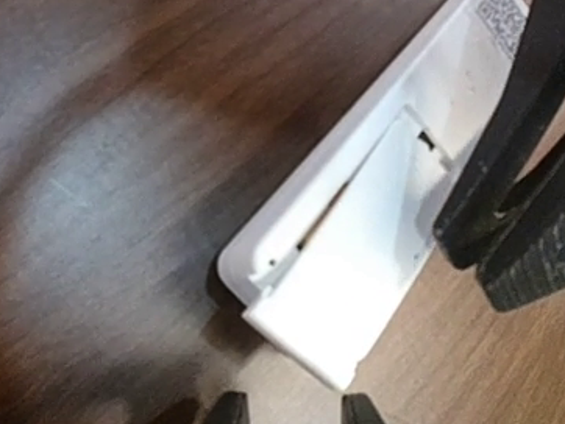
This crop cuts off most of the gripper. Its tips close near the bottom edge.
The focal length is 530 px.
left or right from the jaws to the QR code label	Right
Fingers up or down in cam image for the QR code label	Up
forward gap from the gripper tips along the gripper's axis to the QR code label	11.1 cm
